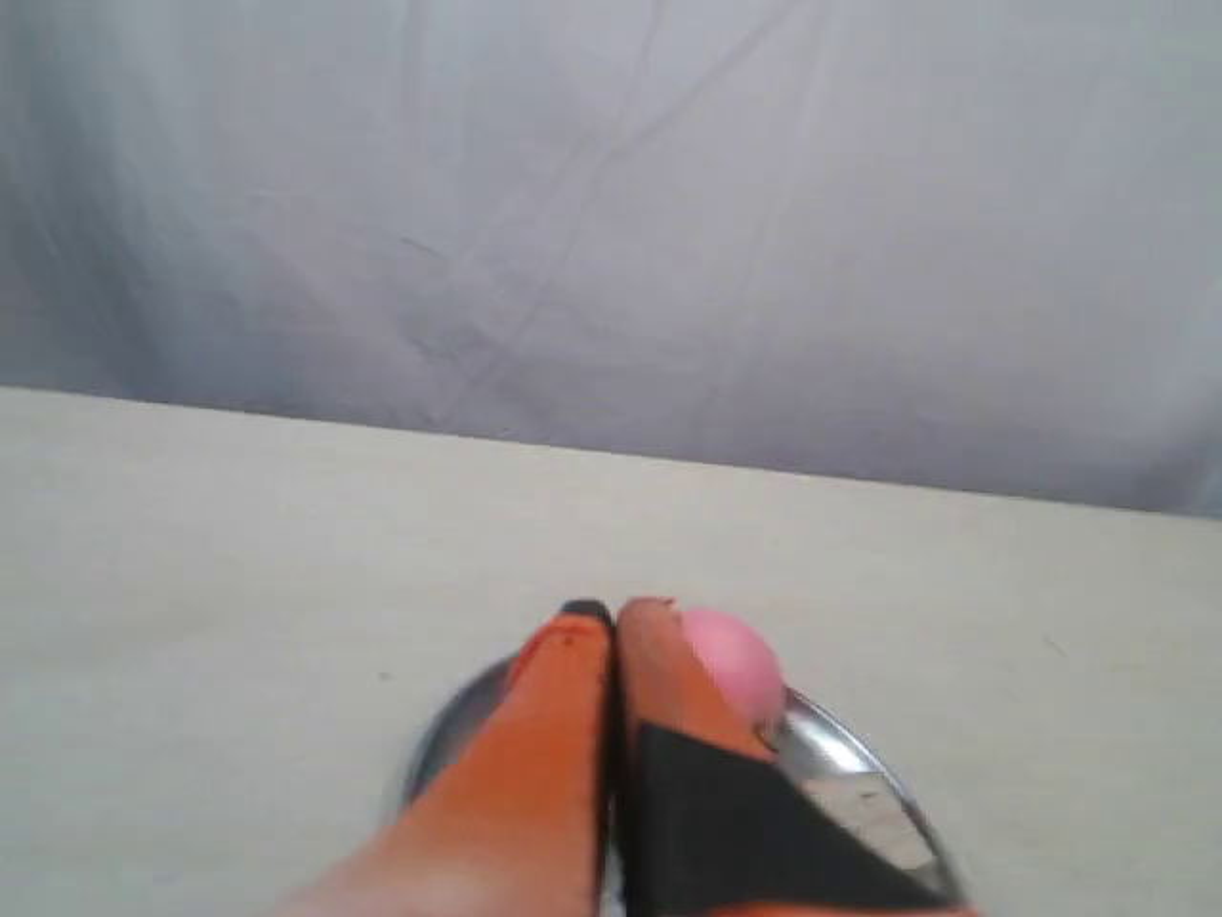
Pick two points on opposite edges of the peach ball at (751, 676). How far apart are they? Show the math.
True span: about 6.4 cm
Edge pixels: (705, 608), (779, 717)
Span in pixels = sqrt((779 - 705)^2 + (717 - 608)^2) = 132 px
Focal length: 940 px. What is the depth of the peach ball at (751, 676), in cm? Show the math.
Depth = focal length * true span / span in pixels = 940 * 6.4 / 132 = 45.6 cm
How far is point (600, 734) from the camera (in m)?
0.089
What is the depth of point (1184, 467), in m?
1.082
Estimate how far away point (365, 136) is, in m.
0.740
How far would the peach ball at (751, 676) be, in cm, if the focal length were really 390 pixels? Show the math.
Depth = focal length * true span / span in pixels = 390 * 6.4 / 132 = 18.9 cm
